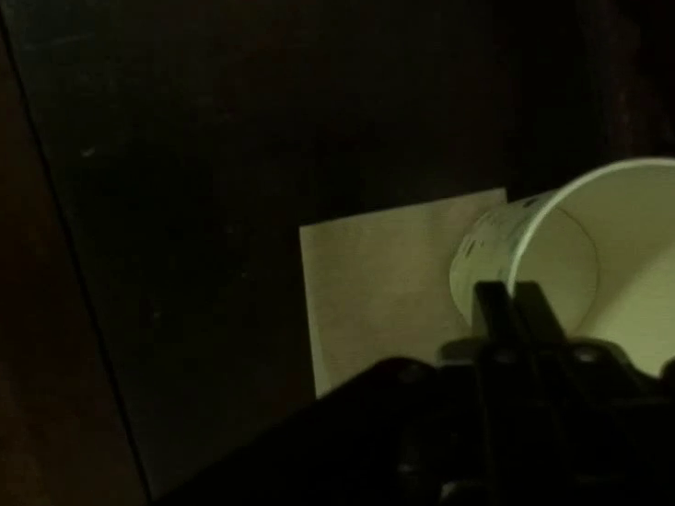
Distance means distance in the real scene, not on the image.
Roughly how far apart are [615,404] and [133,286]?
0.213 metres

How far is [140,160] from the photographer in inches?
10.45

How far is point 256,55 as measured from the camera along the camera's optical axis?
26.0cm

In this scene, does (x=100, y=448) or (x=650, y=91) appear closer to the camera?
(x=650, y=91)

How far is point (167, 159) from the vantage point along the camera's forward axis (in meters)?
0.266

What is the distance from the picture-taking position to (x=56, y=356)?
0.279 metres

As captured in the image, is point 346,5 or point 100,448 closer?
point 346,5

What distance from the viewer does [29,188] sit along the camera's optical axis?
26.7 cm

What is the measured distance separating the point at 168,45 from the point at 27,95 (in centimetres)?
5.5

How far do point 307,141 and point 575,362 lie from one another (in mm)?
170

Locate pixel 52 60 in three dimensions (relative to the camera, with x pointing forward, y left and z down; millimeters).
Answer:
(257, 105, -71)

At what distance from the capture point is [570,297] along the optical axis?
269 mm

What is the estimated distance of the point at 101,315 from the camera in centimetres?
27.6

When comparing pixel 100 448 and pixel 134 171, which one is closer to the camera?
pixel 134 171

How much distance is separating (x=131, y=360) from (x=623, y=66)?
232mm

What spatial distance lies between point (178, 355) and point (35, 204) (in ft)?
0.261

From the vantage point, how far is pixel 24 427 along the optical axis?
28.4cm

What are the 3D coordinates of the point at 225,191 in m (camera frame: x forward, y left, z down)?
(0.269, 0.044, -0.024)

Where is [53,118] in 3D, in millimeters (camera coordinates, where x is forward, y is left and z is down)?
(261, 105, -51)

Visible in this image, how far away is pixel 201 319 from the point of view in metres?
0.278

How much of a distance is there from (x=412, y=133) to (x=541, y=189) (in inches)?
2.36
